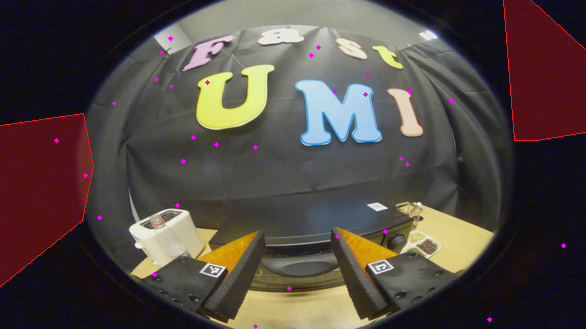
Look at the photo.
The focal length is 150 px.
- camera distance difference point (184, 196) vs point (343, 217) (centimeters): 24.2
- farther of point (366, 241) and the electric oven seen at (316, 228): electric oven seen at (316, 228)
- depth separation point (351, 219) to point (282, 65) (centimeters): 28.7
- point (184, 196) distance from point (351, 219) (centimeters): 62.9
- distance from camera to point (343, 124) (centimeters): 53.8
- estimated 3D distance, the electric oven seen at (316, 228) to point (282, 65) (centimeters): 72.1
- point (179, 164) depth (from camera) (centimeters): 47.5
